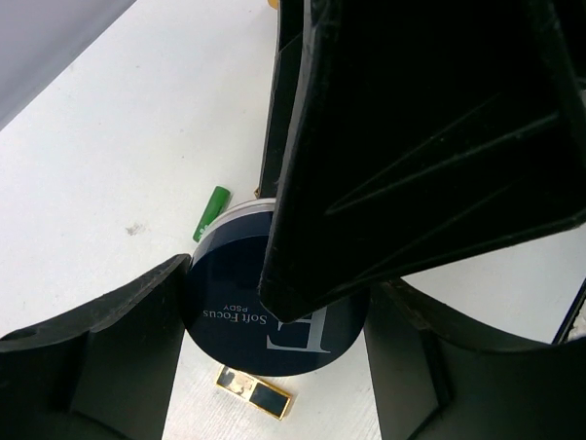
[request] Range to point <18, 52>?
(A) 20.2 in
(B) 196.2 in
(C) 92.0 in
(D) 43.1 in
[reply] A
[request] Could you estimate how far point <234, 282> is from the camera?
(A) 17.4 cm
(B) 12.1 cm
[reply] B
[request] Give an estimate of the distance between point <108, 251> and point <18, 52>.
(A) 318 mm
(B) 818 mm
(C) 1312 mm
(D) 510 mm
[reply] A
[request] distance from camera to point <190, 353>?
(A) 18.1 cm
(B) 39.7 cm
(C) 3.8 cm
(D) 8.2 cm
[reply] B
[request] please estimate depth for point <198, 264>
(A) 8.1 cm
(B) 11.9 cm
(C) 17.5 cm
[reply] B
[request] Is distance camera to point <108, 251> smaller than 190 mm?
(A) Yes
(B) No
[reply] B
